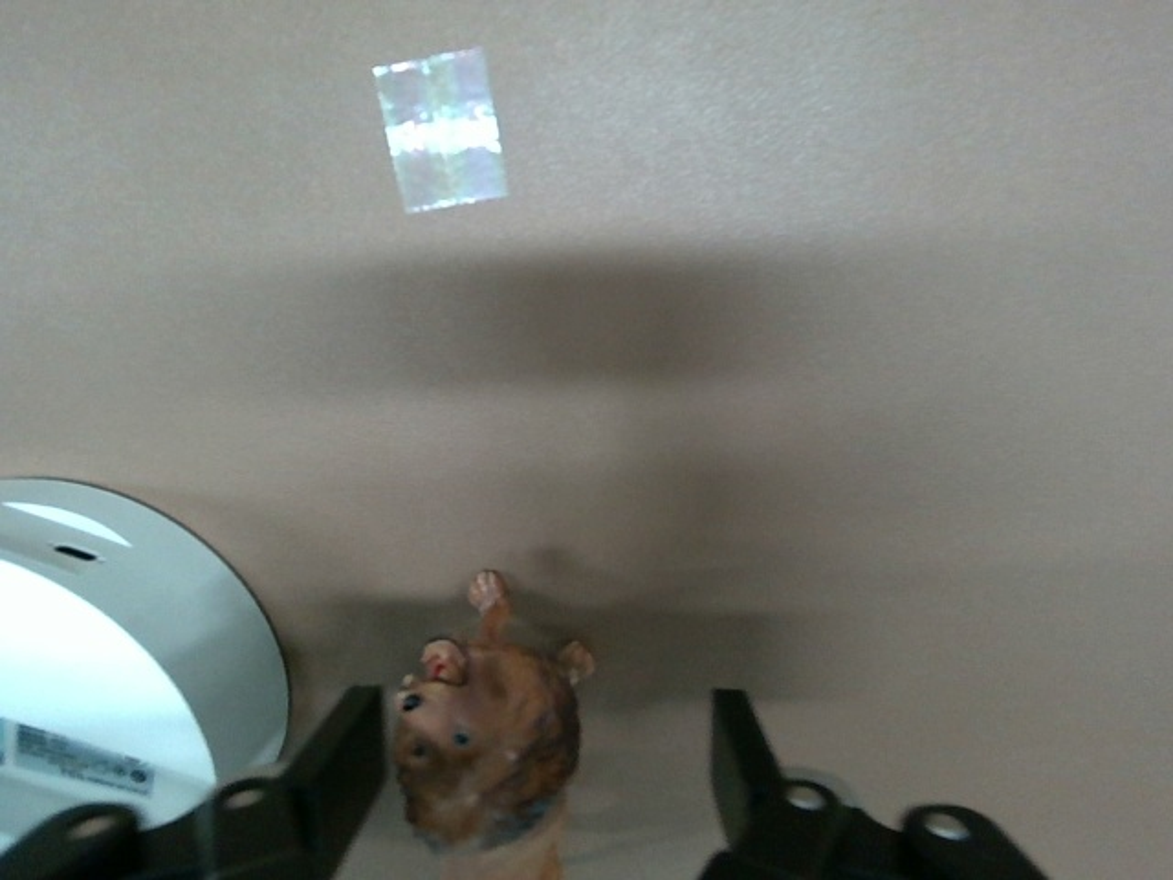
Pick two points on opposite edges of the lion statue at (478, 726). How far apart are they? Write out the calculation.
Real size ~ 3.7 cm
Endpoints: (393, 713), (579, 742)
Apparent size = sqrt((579 - 393)**2 + (742 - 713)**2) = 188 px
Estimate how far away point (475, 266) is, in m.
0.162
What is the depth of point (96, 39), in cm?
15.1
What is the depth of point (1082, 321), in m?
0.159
